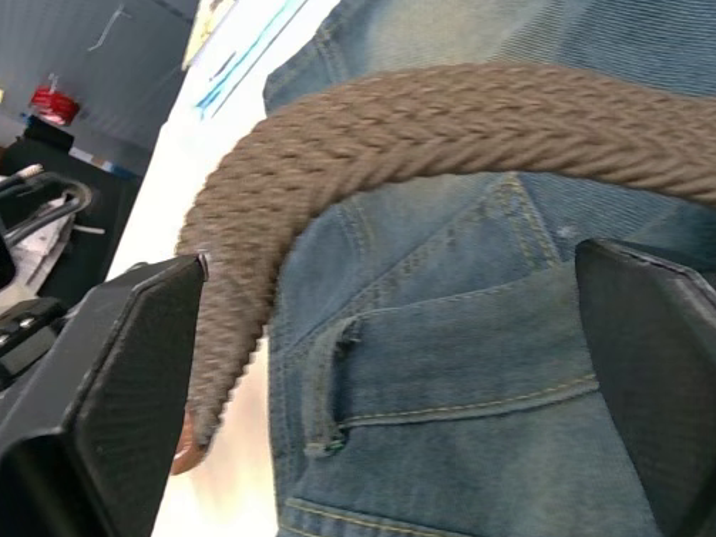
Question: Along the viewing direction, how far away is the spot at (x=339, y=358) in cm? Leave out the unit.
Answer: 21.7

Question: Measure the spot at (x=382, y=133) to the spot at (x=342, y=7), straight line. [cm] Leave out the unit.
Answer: 29.5

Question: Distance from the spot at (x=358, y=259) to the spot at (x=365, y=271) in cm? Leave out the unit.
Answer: 1.1

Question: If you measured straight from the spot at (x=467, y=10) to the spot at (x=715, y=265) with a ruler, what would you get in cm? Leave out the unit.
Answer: 22.2

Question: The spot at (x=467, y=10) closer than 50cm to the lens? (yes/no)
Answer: Yes.

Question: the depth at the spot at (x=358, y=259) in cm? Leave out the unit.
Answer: 25.5

